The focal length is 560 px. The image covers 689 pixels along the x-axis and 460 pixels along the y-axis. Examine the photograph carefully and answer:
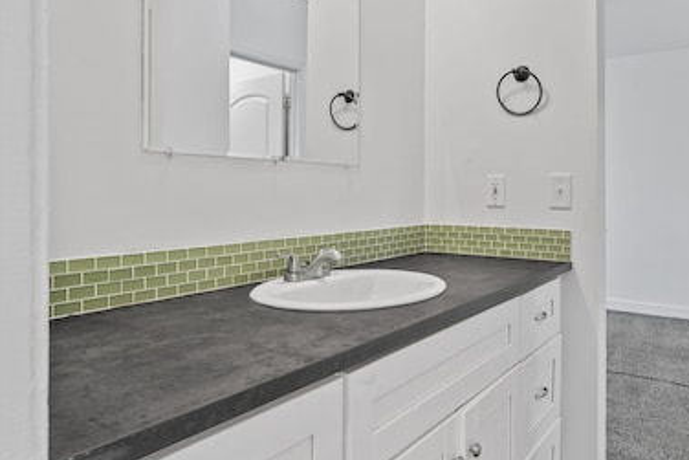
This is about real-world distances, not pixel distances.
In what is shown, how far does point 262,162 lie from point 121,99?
0.43 meters

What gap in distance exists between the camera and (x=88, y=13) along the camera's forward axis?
1.18 metres

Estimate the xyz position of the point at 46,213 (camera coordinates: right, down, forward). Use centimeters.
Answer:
(-20, -1, 39)

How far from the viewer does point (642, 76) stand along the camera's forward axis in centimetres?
435

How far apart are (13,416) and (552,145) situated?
72.2 inches

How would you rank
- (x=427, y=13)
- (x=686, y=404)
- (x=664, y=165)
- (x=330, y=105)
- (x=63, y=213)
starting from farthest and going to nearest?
(x=664, y=165), (x=686, y=404), (x=427, y=13), (x=330, y=105), (x=63, y=213)

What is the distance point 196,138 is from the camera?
1399 mm

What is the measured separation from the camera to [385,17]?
2021 mm

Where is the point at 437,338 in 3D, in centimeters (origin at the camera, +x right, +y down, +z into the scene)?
(20, 22, 117)

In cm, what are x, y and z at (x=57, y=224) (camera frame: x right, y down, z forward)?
(-57, -1, 115)

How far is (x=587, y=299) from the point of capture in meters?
1.85

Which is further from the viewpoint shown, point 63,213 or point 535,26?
point 535,26

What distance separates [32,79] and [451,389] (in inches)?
41.4

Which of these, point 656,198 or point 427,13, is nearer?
point 427,13

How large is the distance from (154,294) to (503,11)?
156cm

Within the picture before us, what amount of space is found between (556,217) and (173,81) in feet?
4.33

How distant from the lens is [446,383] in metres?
1.21

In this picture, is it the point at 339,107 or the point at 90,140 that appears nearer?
the point at 90,140

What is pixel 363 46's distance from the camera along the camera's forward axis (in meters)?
1.94

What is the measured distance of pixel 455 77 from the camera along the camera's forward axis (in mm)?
2154

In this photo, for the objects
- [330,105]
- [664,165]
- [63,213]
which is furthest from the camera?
[664,165]

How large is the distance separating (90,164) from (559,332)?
4.95 ft

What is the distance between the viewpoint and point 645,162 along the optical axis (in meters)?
4.40
